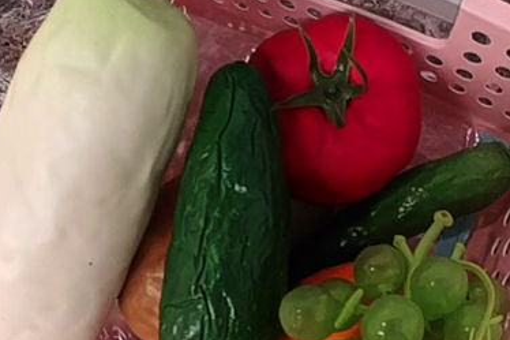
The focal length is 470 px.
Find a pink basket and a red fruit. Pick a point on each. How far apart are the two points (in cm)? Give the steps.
Pink basket: pixel (509, 75), depth ~ 16.8 cm
Red fruit: pixel (348, 101), depth ~ 17.0 cm
Difference across the image ~ 7.0 cm
Depth difference = 17.0 - 16.8 = 0.2 cm
Distance = sqrt(difference across the image**2 + depth difference**2) = sqrt(7.0**2 + 0.2**2) = 7.0 cm
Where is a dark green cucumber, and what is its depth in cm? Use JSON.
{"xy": [224, 287], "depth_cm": 14.5}
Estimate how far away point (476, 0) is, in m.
0.146
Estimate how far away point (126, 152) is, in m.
0.143
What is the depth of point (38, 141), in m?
0.134
